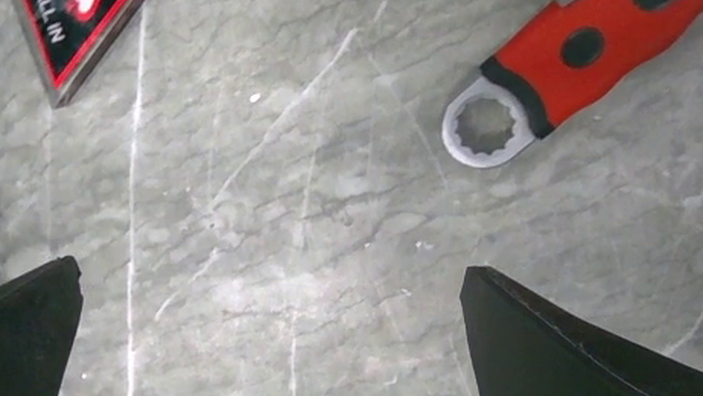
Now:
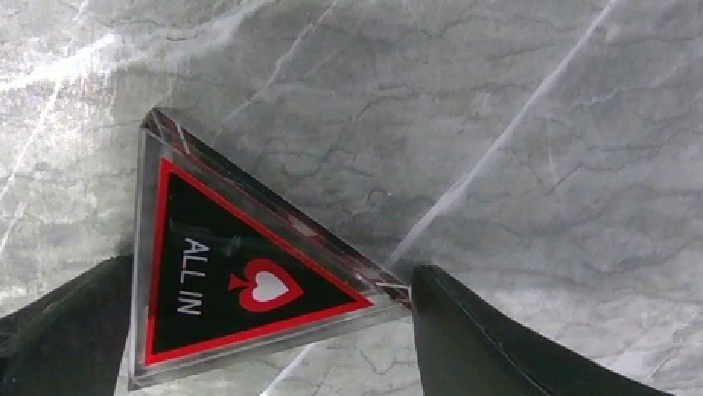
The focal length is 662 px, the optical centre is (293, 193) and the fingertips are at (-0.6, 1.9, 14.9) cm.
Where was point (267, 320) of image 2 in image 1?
[95, 22]
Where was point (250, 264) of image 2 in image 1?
out of view
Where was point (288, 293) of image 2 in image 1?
out of view
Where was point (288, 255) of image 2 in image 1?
out of view
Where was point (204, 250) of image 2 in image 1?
out of view
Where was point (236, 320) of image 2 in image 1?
[82, 31]
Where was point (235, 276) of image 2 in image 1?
[67, 2]
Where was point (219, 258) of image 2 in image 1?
out of view
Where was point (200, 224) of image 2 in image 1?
out of view
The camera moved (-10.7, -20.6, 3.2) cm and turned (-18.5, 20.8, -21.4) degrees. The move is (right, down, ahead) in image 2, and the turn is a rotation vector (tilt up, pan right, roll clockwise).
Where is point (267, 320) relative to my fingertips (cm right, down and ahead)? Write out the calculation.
In image 1: (95, 22)
Lens distortion: small
Without the rotation = (95, 22) rotated by (18.5, -20.8, 21.4) degrees = (-117, -450)
Disparity in y = -450 - 320 = -770 px
Pixels from centre = -450 - 193 = -643 px
Depth = (focal length * move down - pixels from centre * move ahead) / disparity = (662 * (-20.6) - (-643) * 3.2) / (-770) = (-13637.2 - (-2057.6)) / (-770) = -11579.6 / (-770) = 15.0 cm
Right of the camera = (x - centre x) * depth / focal length = (267 - 293) * 15.0 / 662 = -0.6 cm
Down from the camera = (y - centre y) * depth / focal length = (320 - 193) * 15.0 / 662 = 2.9 cm
Offset = (right, down, depth) - fingertips = (-0.6, 2.9, 15.0) - (-0.6, 1.9, 14.9) = (0.0, 1.0, 0.1) cm
Between the fingers? yes
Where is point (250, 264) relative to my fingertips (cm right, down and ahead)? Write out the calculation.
In image 1: out of view, so can't triangulate
Estimated depth: about 14.1 cm
Right of the camera = (x - centre x) * depth / focal length = (250 - 293) * 14.1 / 662 = -0.9 cm
Down from the camera = (y - centre y) * depth / focal length = (264 - 193) * 14.1 / 662 = 1.5 cm
Offset = (right, down, depth) - fingertips = (-0.9, 1.5, 14.1) - (-0.6, 1.9, 14.9) = (-0.3, -0.4, -0.8) cm
Between the fingers? yes
